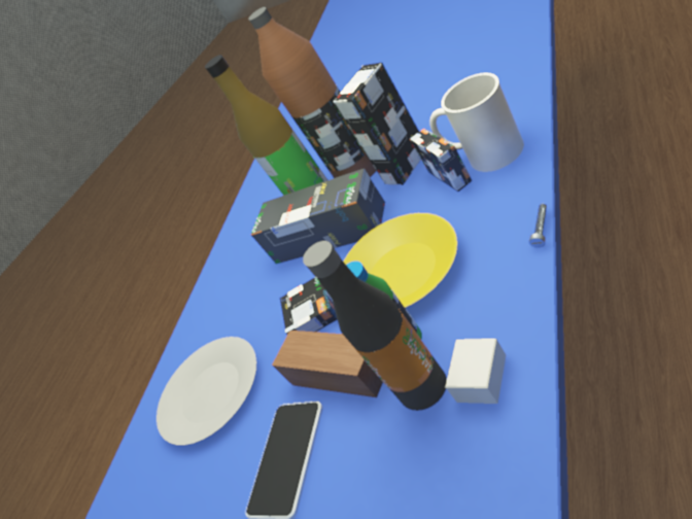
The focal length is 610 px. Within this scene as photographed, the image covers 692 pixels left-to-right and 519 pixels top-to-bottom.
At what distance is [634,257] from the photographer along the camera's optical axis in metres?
1.51

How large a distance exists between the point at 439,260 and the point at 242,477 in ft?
1.20

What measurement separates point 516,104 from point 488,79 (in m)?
0.13

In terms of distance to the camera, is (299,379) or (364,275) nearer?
(364,275)

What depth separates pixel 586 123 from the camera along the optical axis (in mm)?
1941

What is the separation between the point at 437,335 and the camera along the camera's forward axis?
722 millimetres

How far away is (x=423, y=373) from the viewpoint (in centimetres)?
63.1

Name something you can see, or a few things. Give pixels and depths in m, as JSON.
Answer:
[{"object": "box", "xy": [319, 216], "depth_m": 0.894}, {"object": "block", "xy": [476, 371], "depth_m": 0.619}]

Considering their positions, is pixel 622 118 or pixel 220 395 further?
pixel 622 118

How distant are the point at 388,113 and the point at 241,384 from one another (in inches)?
17.79

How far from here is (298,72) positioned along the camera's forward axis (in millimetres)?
893

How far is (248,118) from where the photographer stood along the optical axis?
0.89 meters

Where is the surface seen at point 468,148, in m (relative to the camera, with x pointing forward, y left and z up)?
(0.863, -0.173, 0.157)

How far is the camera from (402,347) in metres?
0.60

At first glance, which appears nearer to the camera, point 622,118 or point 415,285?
point 415,285

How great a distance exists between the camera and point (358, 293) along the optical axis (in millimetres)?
567

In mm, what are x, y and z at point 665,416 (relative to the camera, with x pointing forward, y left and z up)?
(1227, -643, -316)

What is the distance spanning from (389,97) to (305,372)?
0.44 metres
